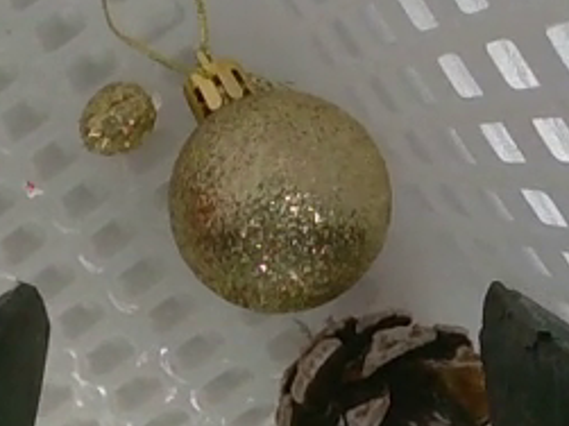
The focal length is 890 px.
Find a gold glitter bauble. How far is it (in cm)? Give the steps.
Pixel: (119, 118)
Endpoints: (89, 148), (147, 90)
Size in pixels = √((147 - 89)² + (148 - 90)²) = 82 px
True size ≈ 1.6 cm
Distance from the camera = focal length × true size / size in pixels = 890 × 1.6 / 82 = 17.4 cm
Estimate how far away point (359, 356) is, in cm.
17.5
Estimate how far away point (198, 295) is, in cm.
18.2
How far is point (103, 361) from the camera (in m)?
0.183
